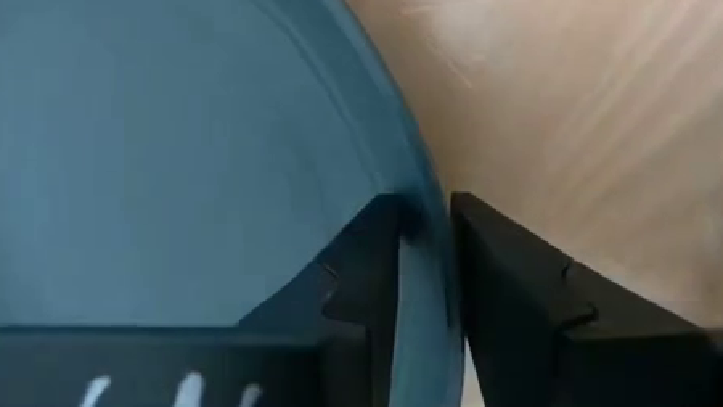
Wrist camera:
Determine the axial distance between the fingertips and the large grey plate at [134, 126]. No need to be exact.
1 in
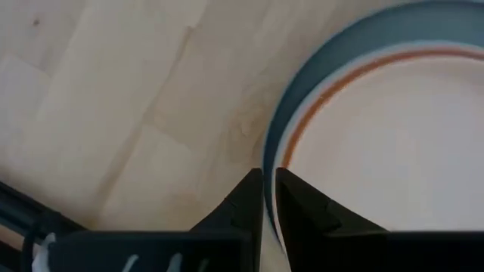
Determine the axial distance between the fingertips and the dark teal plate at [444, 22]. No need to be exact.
5 in
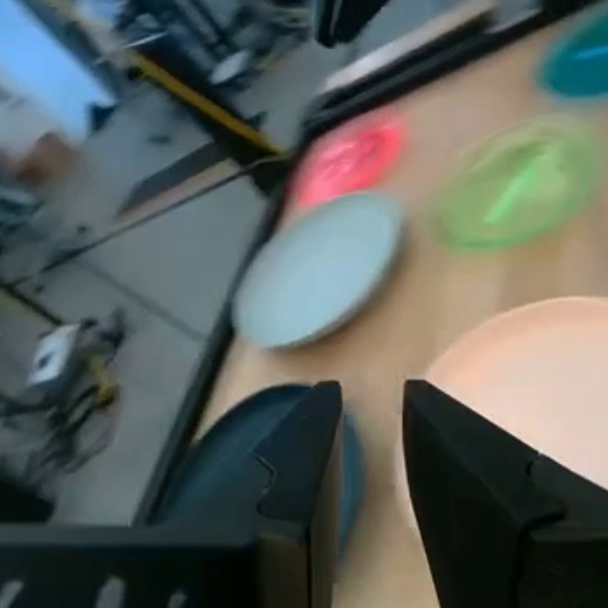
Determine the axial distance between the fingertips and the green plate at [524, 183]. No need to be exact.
16 in
